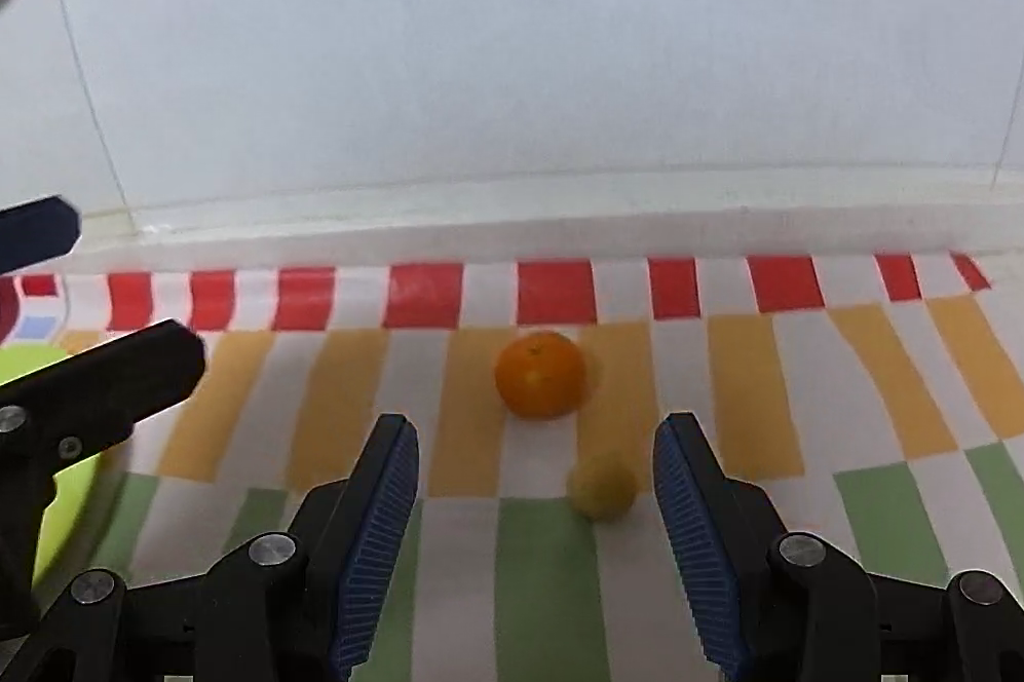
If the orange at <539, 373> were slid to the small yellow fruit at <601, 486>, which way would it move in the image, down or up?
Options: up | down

down

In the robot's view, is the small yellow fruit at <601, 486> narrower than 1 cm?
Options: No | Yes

No

